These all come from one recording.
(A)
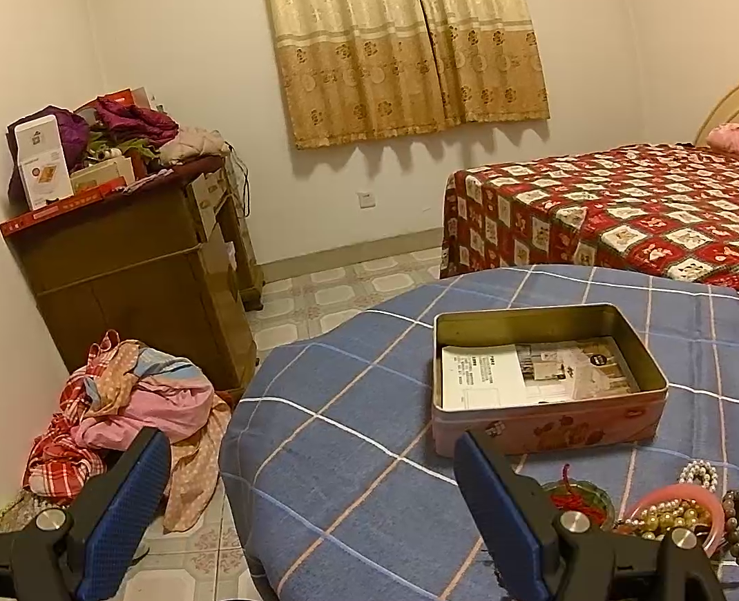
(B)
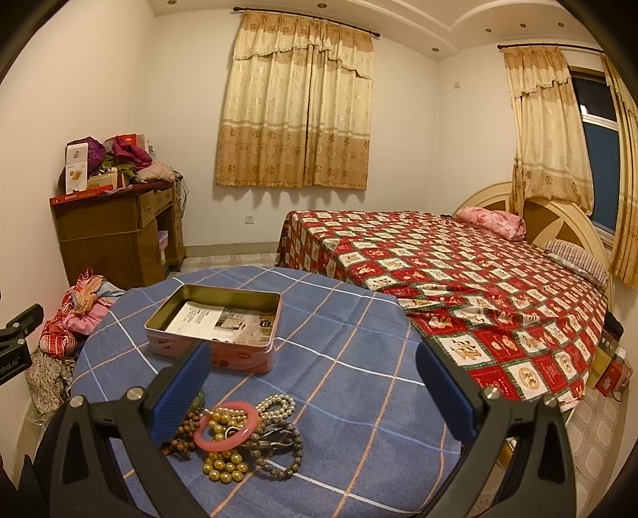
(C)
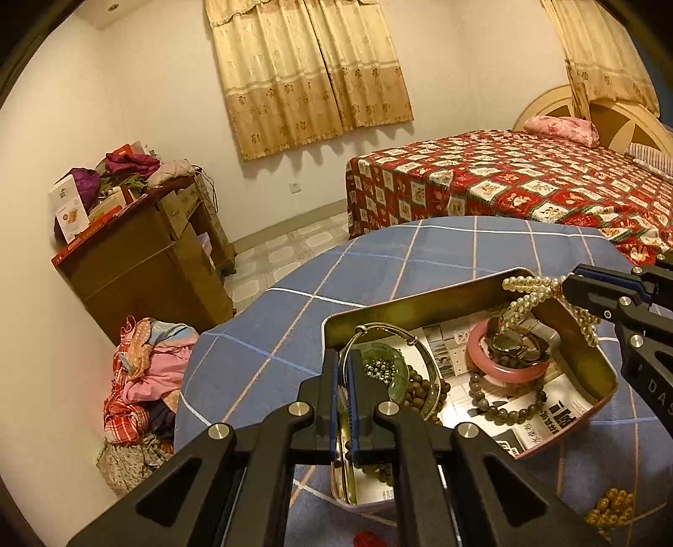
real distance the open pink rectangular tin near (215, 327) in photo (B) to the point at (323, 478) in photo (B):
29.8 centimeters
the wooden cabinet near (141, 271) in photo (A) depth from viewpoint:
105.7 centimeters
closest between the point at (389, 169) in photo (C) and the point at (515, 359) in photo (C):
The point at (515, 359) in photo (C)
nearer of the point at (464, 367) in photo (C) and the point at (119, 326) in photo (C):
The point at (464, 367) in photo (C)
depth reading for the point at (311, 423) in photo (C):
7.3 centimeters
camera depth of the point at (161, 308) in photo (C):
89.6 centimeters
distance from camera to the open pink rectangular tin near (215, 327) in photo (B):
38.9 centimeters
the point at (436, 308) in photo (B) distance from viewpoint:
47.3 centimeters
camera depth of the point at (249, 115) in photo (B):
182.7 centimeters
